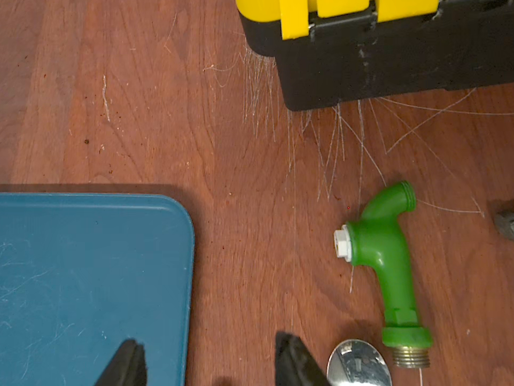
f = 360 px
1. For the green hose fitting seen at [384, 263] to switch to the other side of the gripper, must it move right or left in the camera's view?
Left
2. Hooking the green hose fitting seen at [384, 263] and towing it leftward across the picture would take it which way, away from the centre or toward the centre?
Toward the centre
